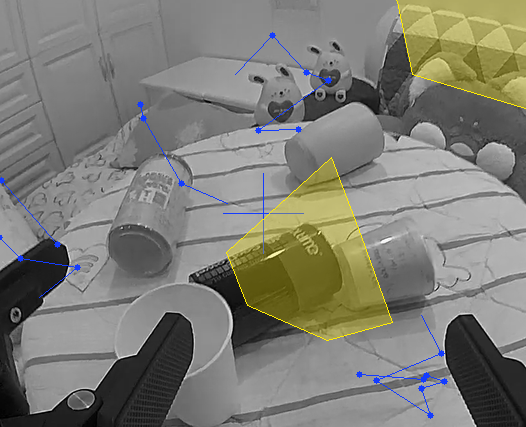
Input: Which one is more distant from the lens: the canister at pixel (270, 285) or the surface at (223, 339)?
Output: The canister at pixel (270, 285).
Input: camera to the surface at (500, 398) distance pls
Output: 7.1 cm.
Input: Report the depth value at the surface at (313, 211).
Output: 41.9 cm.
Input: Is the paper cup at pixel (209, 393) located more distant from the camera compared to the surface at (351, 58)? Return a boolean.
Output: False
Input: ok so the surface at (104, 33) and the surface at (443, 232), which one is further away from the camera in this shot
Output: The surface at (104, 33).
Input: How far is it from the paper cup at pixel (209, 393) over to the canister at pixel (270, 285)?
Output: 9.3 cm.
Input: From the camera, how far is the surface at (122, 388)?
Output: 8.1 cm.
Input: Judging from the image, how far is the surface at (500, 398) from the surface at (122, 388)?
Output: 8.7 cm.
